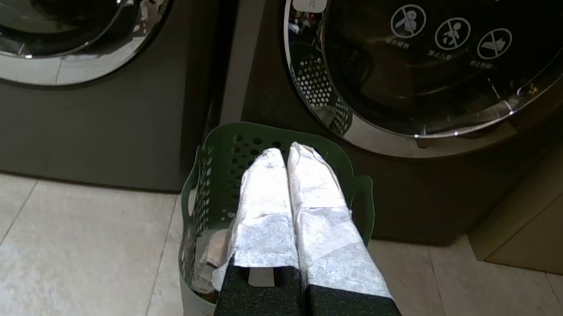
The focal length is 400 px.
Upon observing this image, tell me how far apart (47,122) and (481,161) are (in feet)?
3.015

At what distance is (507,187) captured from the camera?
0.948 m

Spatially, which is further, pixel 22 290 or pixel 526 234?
pixel 526 234

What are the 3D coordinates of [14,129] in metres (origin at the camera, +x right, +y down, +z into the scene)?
(-0.578, -0.061, 0.838)

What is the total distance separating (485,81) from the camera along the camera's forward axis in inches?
29.79

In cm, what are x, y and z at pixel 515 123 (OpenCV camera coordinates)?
(43.8, -6.3, 79.6)

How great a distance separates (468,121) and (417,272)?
1.447 ft

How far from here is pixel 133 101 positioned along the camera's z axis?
808mm

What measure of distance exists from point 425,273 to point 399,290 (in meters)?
0.103

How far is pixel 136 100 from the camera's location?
2.644ft

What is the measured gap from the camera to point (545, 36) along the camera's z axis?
70.0 centimetres

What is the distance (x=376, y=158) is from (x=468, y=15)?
315mm

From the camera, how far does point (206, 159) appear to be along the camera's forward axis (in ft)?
2.489

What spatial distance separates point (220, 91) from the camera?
83.0 cm

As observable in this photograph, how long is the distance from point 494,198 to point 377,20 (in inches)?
21.87

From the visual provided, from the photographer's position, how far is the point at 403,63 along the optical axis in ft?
2.385

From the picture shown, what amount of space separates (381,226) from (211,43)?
61.9 centimetres

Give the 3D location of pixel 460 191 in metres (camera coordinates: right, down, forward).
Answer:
(0.407, 0.077, 0.951)

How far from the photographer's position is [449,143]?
820 mm

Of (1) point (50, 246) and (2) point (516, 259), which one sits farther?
(2) point (516, 259)
